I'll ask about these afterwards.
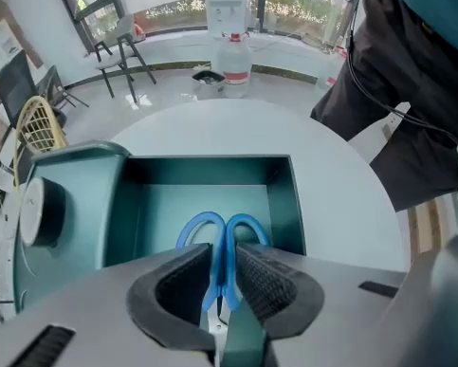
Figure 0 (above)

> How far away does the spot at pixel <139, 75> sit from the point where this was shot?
1.54m
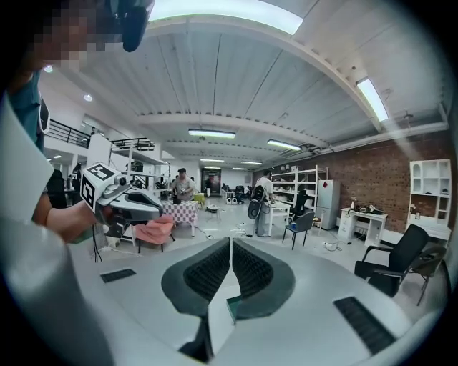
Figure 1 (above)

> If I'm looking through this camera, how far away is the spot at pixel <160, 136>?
3.72m
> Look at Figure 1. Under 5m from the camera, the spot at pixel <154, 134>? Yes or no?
Yes
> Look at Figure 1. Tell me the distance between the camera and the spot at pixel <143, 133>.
2.84m
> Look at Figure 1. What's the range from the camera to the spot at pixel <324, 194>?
2.98m
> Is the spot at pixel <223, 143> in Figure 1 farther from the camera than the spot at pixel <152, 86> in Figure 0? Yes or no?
Yes
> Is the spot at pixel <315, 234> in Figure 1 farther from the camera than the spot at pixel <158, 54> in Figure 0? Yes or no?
Yes
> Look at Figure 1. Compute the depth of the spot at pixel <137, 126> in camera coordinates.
2.42m
